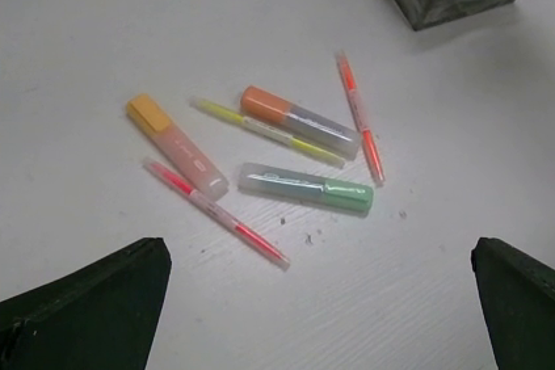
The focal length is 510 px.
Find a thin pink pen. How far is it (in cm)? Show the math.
Location: (169, 177)
Endpoints: (145, 160), (289, 265)
Size in the image = sqrt((289 - 145)**2 + (265 - 160)**2) = 178 px
Physical size ~ 15.1 cm
Distance from the camera = focal length * physical size / size in the image = 510 * 15.1 / 178 = 43.3 cm
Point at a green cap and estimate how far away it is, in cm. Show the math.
Location: (341, 194)
Endpoints: (323, 191), (371, 200)
Size in the image = sqrt((371 - 323)**2 + (200 - 191)**2) = 49 px
Physical size ~ 4.2 cm
Distance from the camera = focal length * physical size / size in the image = 510 * 4.2 / 49 = 43.7 cm
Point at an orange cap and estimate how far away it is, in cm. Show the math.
Location: (268, 106)
Endpoints: (243, 96), (285, 115)
Size in the image = sqrt((285 - 243)**2 + (115 - 96)**2) = 46 px
Physical size ~ 4.2 cm
Distance from the camera = focal length * physical size / size in the image = 510 * 4.2 / 46 = 46.6 cm
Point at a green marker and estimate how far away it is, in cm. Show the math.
Location: (260, 179)
Endpoints: (240, 175), (371, 201)
Size in the image = sqrt((371 - 240)**2 + (201 - 175)**2) = 134 px
Physical size ~ 11.6 cm
Distance from the camera = focal length * physical size / size in the image = 510 * 11.6 / 134 = 44.1 cm
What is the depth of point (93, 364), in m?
0.105
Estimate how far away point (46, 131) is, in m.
0.433
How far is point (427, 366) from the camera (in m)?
0.409
